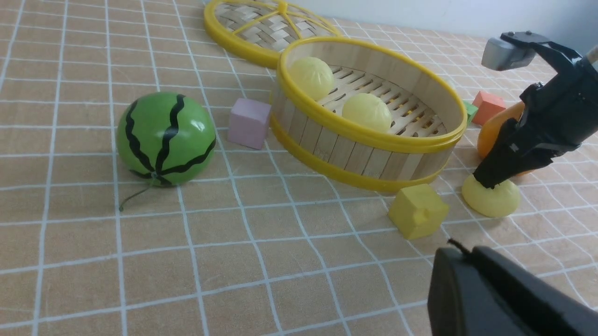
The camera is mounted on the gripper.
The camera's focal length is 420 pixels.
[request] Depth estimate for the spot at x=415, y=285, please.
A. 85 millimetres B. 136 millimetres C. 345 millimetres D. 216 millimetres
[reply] C
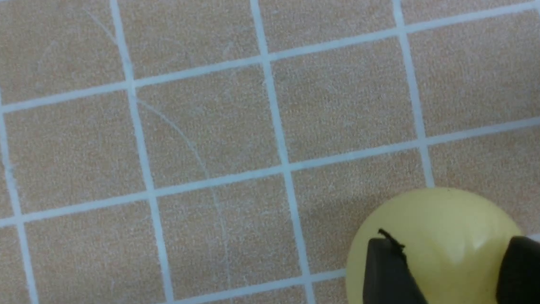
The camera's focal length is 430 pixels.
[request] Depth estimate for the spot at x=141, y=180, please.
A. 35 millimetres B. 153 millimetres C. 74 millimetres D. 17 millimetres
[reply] B
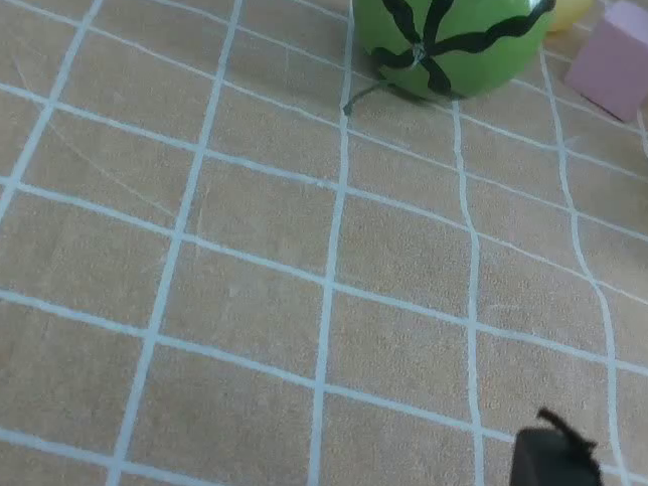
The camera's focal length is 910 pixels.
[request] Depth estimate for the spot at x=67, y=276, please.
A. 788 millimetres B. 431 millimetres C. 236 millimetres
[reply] C
